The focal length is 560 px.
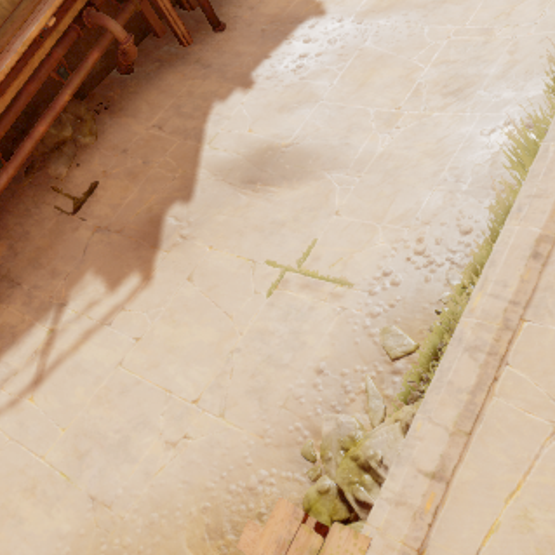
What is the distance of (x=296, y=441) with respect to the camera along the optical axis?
4454 mm

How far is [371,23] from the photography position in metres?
8.11

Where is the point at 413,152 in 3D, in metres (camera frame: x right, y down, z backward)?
(1.47, -1.33, -6.25)

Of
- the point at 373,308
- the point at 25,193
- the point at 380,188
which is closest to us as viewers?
the point at 373,308

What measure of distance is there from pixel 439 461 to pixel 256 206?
396 centimetres

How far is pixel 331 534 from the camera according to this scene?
10.9 feet

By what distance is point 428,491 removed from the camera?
10.5 ft

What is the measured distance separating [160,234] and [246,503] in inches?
139

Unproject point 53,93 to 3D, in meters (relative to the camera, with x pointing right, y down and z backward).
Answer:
(-3.12, -2.52, -7.87)

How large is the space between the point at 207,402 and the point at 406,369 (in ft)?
5.97

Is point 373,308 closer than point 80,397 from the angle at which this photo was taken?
Yes

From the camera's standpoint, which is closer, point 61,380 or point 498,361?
point 498,361

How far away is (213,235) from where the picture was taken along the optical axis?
21.1ft

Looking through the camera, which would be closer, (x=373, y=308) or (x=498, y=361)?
(x=498, y=361)

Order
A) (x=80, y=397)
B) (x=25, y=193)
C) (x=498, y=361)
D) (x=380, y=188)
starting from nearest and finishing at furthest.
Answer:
(x=498, y=361)
(x=80, y=397)
(x=380, y=188)
(x=25, y=193)

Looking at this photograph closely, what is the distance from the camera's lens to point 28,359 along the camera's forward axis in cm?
597

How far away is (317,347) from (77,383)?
2.54m

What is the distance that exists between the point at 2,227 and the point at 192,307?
10.1 feet

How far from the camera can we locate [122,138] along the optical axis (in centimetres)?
779

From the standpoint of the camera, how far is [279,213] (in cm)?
634

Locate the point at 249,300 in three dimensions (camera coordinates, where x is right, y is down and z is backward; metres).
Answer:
(-0.29, 0.25, -5.68)

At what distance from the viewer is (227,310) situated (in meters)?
5.68

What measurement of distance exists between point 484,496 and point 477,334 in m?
1.00
